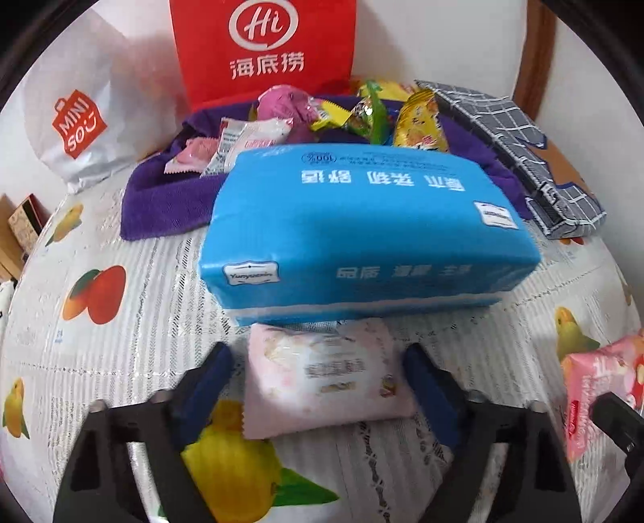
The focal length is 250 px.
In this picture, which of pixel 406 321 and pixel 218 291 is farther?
pixel 406 321

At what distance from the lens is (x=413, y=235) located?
0.083m

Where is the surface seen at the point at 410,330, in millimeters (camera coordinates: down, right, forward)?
(27, 49, 121)

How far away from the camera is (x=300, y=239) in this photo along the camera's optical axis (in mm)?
82

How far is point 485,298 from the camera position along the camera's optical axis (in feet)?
0.369

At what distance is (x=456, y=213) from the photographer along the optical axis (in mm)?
89

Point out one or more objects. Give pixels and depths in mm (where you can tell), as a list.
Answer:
- blue tissue pack [358,225]: 85 mm
- purple towel [169,201]: 144 mm
- red paper bag [264,48]
- white MINISO bag [81,125]
- pale pink snack packet [322,374]: 95 mm

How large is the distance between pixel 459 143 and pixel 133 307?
1.114 feet

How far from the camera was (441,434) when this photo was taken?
2.48 inches

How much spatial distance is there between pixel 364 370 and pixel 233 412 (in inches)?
2.51

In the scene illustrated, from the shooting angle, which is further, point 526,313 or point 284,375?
point 526,313

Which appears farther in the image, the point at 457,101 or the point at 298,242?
the point at 457,101

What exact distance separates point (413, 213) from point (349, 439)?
0.324 feet

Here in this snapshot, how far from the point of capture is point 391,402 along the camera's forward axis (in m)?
0.094

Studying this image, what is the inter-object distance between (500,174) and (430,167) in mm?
136

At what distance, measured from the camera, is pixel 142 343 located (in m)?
0.115

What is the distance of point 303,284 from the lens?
0.089 m

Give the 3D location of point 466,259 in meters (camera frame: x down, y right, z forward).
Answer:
(-0.007, 0.057, 0.082)
